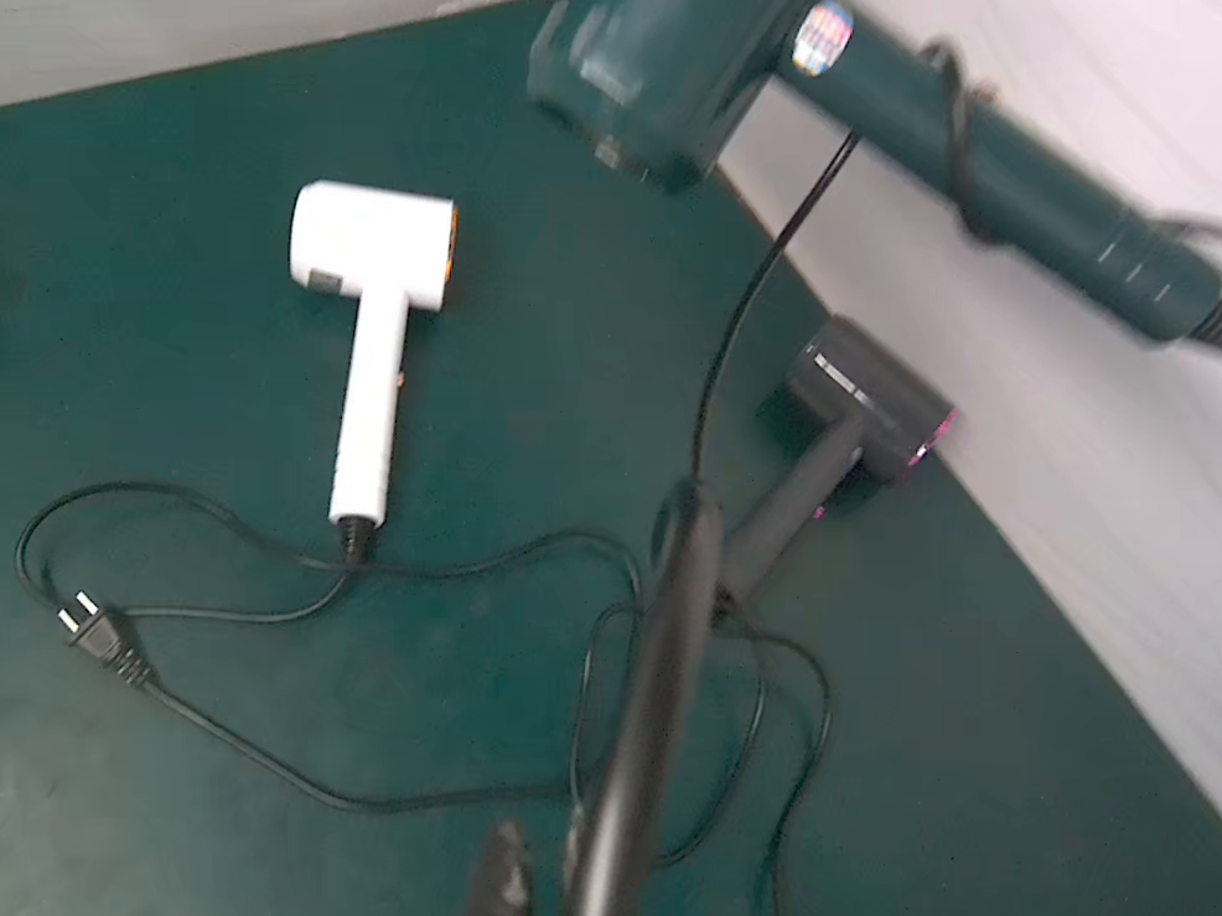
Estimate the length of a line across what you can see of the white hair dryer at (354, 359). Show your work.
Real size ≈ 22.4 cm
Edge pixels: (332, 520), (379, 189)
Apparent size = √((379 − 332)² + (520 − 189)²) = 334 px
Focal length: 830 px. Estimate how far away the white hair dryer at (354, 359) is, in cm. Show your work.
Distance = focal length × real size ÷ apparent size = 830 × 22.4 ÷ 334 = 55.7 cm
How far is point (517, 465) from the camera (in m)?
0.604
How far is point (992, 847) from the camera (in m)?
0.537
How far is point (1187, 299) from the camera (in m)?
0.262
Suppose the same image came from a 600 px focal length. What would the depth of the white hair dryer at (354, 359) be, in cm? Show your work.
Distance = focal length × real size ÷ apparent size = 600 × 22.4 ÷ 334 = 40.2 cm
